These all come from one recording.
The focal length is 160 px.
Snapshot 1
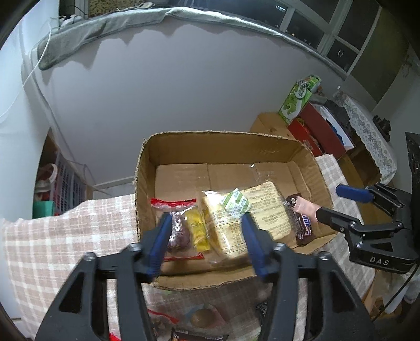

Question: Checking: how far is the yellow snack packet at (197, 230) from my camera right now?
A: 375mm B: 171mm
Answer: B

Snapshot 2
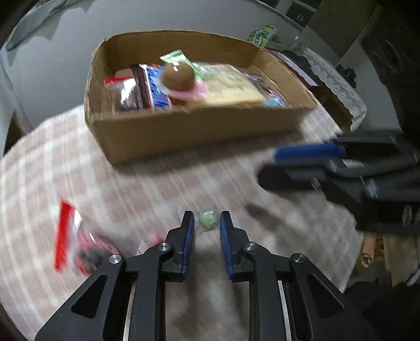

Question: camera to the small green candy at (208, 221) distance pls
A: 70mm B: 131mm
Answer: B

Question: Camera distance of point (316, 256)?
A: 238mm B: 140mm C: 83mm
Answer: B

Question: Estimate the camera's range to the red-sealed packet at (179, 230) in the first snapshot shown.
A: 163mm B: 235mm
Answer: A

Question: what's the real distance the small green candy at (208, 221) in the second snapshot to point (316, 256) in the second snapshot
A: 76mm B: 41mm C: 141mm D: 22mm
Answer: C

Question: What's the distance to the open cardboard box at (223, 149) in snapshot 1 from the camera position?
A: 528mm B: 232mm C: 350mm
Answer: B

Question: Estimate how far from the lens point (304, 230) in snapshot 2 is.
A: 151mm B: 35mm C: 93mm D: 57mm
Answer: A

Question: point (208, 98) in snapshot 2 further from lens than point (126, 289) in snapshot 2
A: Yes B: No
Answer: A

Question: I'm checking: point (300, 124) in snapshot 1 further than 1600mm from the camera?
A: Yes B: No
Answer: B

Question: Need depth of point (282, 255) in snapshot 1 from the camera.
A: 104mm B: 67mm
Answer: B

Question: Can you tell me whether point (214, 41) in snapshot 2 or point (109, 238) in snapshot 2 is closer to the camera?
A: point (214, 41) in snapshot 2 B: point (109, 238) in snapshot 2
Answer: B

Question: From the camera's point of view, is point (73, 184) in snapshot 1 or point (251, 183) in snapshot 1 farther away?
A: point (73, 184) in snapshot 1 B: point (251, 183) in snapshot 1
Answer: A

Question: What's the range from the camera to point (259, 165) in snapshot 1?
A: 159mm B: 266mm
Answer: B

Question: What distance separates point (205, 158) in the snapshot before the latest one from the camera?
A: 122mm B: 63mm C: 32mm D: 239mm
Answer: D

